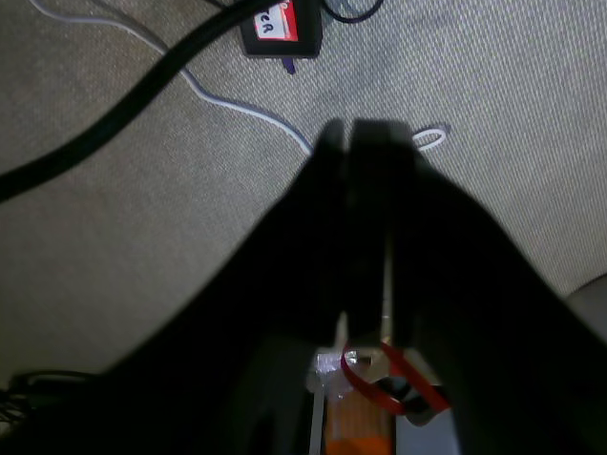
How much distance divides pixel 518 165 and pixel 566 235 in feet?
0.708

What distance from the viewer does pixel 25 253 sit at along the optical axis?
107.5 centimetres

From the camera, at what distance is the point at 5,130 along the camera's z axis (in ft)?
2.657

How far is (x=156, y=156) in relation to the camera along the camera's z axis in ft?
2.744

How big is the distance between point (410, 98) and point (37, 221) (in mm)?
691

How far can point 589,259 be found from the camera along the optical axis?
95.0cm

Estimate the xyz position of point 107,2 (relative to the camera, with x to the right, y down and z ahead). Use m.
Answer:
(-0.225, -0.264, 0.637)

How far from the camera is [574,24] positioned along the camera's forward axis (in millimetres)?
588

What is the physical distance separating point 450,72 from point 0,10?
0.549 metres

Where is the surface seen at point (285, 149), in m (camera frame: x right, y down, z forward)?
(-0.023, -0.120, 0.802)

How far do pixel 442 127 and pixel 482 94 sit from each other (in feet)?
0.247

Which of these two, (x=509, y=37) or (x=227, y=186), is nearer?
(x=509, y=37)

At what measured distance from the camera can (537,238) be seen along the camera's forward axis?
91.0 cm

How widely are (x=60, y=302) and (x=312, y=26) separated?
0.908 metres

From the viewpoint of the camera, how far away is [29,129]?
0.806 metres

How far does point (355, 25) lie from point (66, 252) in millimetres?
726

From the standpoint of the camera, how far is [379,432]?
1289 mm

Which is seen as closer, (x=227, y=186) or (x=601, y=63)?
(x=601, y=63)

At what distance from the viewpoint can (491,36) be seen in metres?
0.612

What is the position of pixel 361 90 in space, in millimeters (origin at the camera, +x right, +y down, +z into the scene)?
(80, -186, 695)
